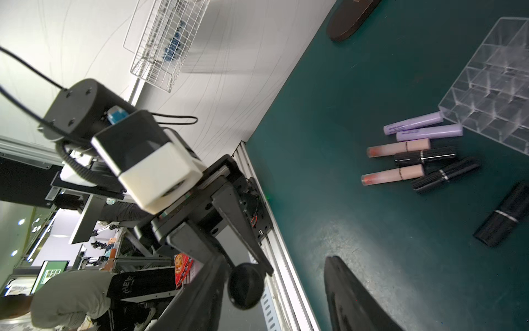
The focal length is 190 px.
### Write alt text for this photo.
Cosmetic tubes and a clear compartment tray lie on a dark green table near a robot arm.

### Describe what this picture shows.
A tilted view from a gripper shows a dark green tabletop with several purple, pink and black cosmetic tubes and a clear divided tray, with another robot arm and a person in grey in the background on the left.

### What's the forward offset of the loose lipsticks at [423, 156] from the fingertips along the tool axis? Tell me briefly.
Estimated 20.0 centimetres.

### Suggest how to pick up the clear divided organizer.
Grip a rim or divider gently

